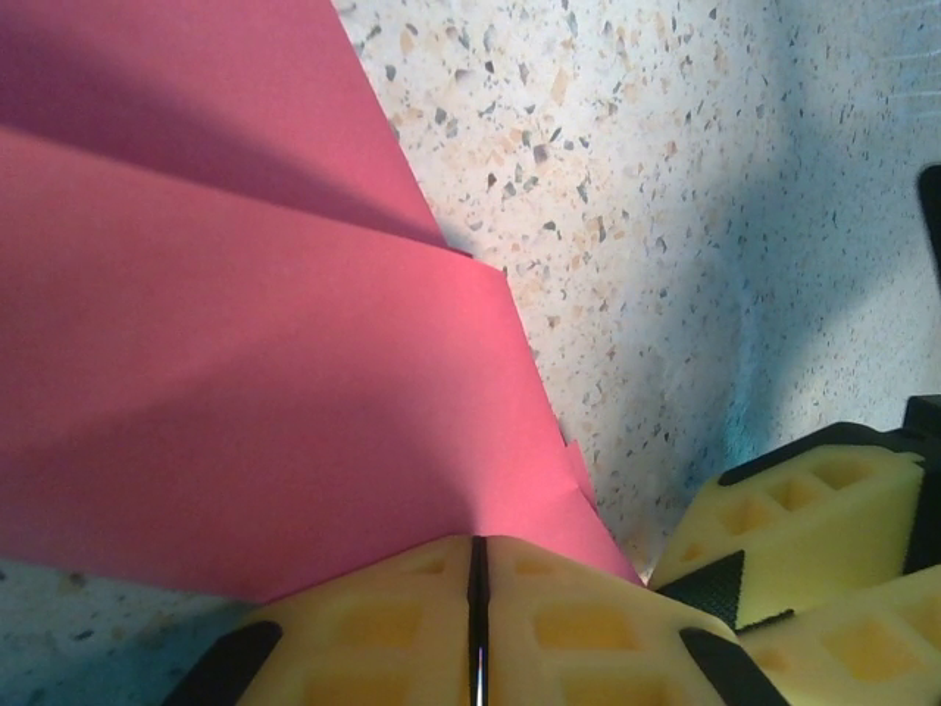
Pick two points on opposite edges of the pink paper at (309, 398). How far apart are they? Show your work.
Real size ≈ 4.6 cm
Endpoints: (272, 595), (342, 224)
Apparent size = √((342 - 272)² + (595 - 224)²) = 378 px
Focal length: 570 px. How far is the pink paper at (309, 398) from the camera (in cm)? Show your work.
Depth = focal length · real size / apparent size = 570 · 4.6 / 378 = 6.9 cm
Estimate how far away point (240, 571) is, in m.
0.07
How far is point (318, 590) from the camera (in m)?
0.07
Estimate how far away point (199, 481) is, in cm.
6.1
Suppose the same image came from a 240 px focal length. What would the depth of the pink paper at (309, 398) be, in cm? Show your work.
Depth = focal length · real size / apparent size = 240 · 4.6 / 378 = 2.9 cm
